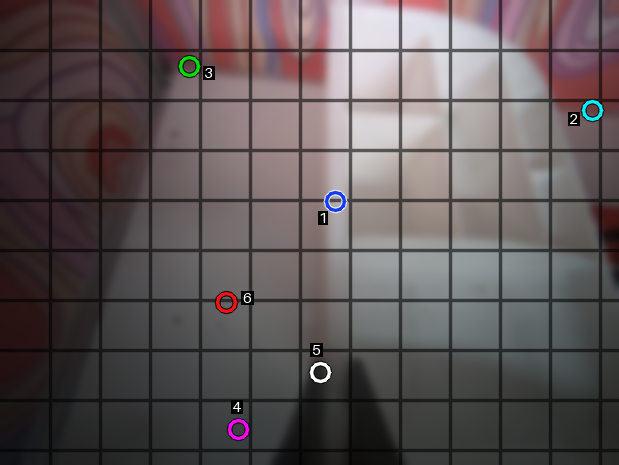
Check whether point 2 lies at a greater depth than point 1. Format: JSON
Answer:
{"answer": true}
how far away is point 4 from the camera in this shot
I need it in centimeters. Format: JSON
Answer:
{"answer_cm": 30.9}
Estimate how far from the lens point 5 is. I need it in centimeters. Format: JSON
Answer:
{"answer_cm": 8.6}
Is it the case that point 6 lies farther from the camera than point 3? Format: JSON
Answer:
{"answer": false}
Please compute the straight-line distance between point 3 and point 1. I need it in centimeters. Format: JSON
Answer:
{"answer_cm": 53.6}
